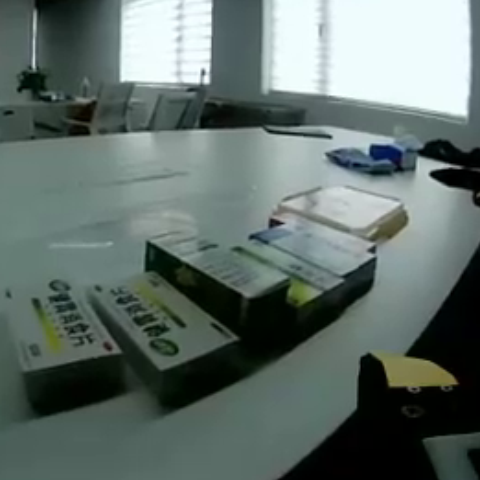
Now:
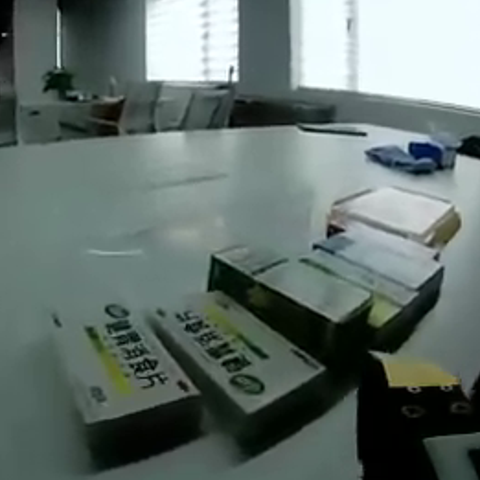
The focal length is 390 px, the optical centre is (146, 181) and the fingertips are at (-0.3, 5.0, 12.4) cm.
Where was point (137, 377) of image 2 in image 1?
[69, 337]
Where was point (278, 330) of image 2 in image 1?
[201, 305]
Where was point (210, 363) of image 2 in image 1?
[134, 329]
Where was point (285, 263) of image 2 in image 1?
[214, 248]
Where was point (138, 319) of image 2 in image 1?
[78, 293]
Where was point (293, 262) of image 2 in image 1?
[223, 248]
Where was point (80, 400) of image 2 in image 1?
[20, 356]
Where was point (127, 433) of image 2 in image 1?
[59, 385]
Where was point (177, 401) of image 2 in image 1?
[101, 358]
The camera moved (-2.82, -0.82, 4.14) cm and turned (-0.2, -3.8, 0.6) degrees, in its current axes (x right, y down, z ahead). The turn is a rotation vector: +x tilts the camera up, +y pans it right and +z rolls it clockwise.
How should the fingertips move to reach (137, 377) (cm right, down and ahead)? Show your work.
Match in image 1: (69, 337)
Lens distortion: too large to triangulate
Depth ≈ 20.3 cm
Right of the camera ≈ -0.5 cm
Down from the camera ≈ 11.2 cm
From the fingertips = (right, down, depth) - fingertips = (-0.5, 11.2, 20.3) - (-0.3, 5.0, 12.4) = (-0.2, 6.2, 7.9) cm
Between the fingers? no
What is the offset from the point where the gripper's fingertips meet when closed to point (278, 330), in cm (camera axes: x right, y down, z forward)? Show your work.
Match in image 1: (201, 305)
Lens distortion: too large to triangulate
Depth ≈ 24.2 cm
Right of the camera ≈ 9.0 cm
Down from the camera ≈ 10.2 cm
From the fingertips = (right, down, depth) - fingertips = (9.0, 10.2, 24.2) - (-0.3, 5.0, 12.4) = (9.3, 5.2, 11.8) cm
Between the fingers? no
